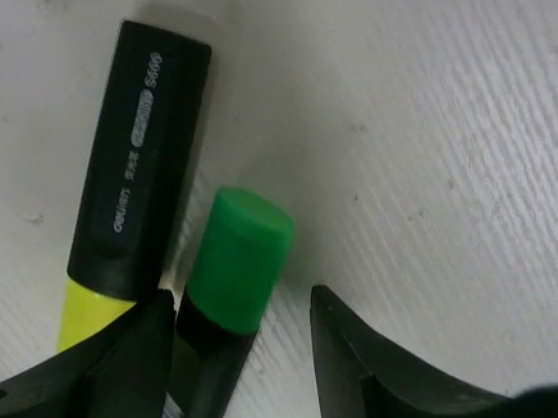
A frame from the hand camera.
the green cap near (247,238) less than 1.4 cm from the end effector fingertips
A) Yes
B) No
B
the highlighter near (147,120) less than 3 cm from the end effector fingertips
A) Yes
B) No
B
